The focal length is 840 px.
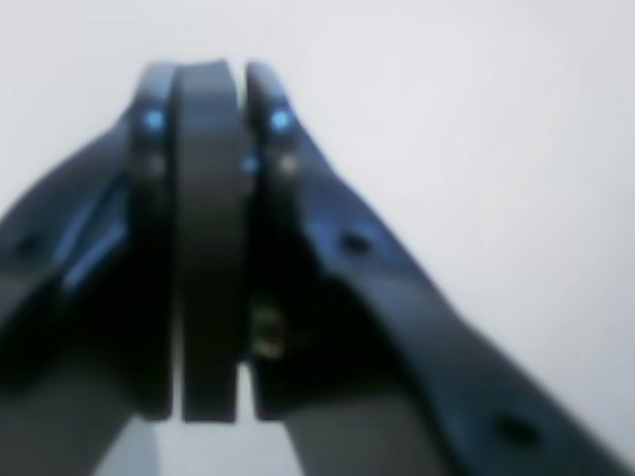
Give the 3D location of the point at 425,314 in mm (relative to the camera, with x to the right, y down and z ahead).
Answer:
(10, 7, 81)

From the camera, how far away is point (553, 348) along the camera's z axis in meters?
0.235

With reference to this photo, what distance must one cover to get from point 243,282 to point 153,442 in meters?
0.137

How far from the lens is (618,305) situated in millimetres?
239

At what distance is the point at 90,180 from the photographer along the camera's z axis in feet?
0.310

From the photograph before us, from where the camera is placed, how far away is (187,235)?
0.318 feet

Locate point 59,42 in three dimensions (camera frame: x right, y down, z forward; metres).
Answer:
(-0.078, -0.059, 0.241)

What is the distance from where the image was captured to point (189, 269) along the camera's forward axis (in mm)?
97

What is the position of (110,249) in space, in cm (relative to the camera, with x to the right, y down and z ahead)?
(-2.2, 0.1, 8.8)

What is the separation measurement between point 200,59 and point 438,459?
7.66 inches

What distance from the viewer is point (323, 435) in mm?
95

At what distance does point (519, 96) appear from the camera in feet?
0.813

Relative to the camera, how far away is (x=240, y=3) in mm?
247

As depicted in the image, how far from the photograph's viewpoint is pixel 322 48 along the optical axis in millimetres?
247

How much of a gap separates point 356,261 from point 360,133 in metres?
0.160
